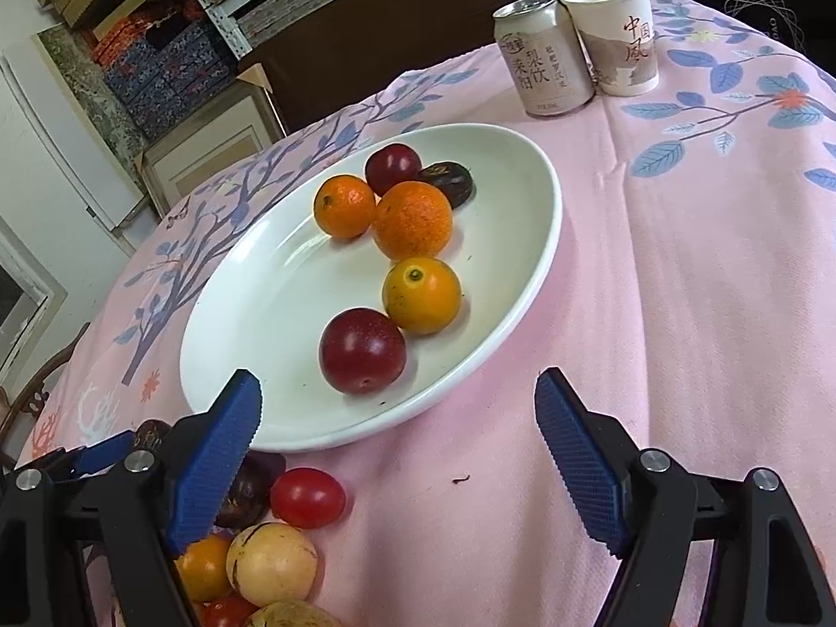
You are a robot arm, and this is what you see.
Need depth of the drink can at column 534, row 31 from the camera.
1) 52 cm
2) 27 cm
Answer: 2
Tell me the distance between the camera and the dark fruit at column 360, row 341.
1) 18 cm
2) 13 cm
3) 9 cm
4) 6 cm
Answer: 1
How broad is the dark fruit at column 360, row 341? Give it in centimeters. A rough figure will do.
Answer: 4 cm
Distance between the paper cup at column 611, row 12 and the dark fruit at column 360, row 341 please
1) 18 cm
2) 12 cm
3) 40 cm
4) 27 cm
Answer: 4
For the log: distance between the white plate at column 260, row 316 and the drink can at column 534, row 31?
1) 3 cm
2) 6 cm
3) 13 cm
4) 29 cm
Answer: 4
